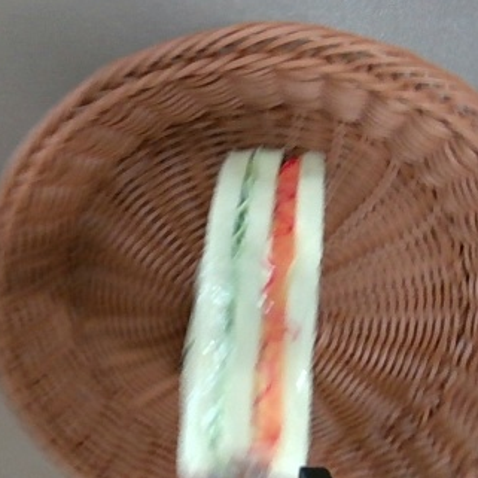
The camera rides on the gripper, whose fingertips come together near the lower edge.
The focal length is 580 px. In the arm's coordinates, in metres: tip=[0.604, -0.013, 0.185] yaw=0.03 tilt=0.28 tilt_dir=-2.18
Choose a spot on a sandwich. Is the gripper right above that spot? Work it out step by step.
Sandwich: pixel (253, 335)
Going straight down, the gripper lands at: (185, 322)
Offset right in the picture ≈ 0.030 m
Offset up in the picture ≈ 0.001 m
Picture right, in the arm's axes = (cos(yaw), sin(yaw)) = (cos(0.03), sin(0.03)) = (1.000, 0.030)
Picture up, in the arm's axes = (-sin(yaw), cos(yaw)) = (-0.030, 1.000)
Move = offset right × picture right + offset up × picture up = 0.030 × (1.000, 0.030) + 0.001 × (-0.030, 1.000) = (0.030, 0.002) m
Target = tip + move = (0.604, -0.013) + (0.030, 0.002) = (0.634, -0.011) m
Distance to move = √(0.030² + 0.002²) = 0.030 m
Lined up (within 0.02 m)? 0.030 ≥ 0.02, so no
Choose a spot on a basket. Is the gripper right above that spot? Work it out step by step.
Basket: pixel (67, 267)
Going straight down, the gripper lands at: (185, 322)
Offset right in the picture ≈ -0.079 m
Offset up in the picture ≈ -0.005 m, after correcting for the viewing angle (in raw pixels, the point is above the landing spot)
Picture right, in the arm's axes = (cos(yaw), sin(yaw)) = (cos(0.03), sin(0.03)) = (1.000, 0.030)
Picture up, in the arm's axes = (-sin(yaw), cos(yaw)) = (-0.030, 1.000)
Move = offset right × picture right + offset up × picture up = -0.079 × (1.000, 0.030) + (-0.005) × (-0.030, 1.000) = (-0.079, -0.007) m
Target = tip + move = (0.604, -0.013) + (-0.079, -0.007) = (0.525, -0.020) m
Distance to move = √((-0.079)² + (-0.007)²) = 0.079 m
Lined up (within 0.02 m)? 0.079 ≥ 0.02, so no
